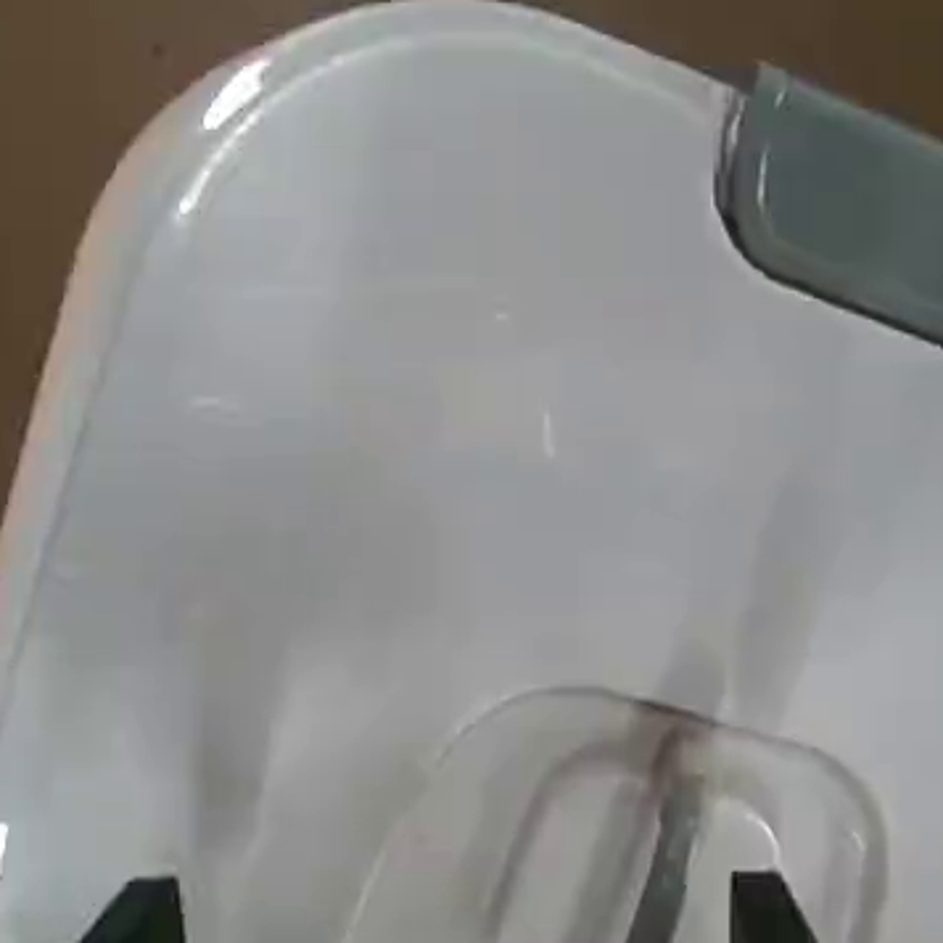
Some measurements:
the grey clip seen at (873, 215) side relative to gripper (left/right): right
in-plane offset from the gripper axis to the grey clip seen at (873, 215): right: 7 cm / up: 10 cm
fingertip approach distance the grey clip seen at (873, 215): 2 cm
